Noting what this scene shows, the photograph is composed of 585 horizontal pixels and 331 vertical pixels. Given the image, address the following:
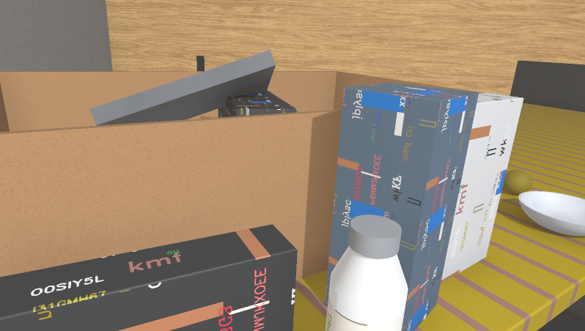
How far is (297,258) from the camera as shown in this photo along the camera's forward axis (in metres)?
0.371

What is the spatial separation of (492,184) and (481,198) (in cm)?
2.1

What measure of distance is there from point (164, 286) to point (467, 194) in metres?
0.286

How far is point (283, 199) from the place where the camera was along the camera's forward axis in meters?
0.340

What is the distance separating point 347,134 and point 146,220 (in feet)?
0.537

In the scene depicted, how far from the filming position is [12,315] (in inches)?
7.27

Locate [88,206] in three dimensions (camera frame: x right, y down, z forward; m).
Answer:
(-0.138, 0.027, 0.254)

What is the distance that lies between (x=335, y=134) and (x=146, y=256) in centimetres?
19.3

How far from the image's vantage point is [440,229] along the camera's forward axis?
0.996 ft

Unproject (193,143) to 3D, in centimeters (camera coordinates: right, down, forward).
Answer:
(-7.3, -1.6, 28.0)

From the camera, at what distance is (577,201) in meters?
0.551

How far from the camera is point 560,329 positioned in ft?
5.277

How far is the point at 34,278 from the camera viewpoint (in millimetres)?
212

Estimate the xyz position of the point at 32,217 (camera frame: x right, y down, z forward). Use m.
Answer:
(-0.165, 0.033, 0.238)

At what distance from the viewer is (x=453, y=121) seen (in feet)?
0.861

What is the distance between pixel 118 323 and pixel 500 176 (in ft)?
1.236

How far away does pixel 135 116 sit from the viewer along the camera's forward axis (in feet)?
1.240

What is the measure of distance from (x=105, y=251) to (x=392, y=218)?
0.209 m
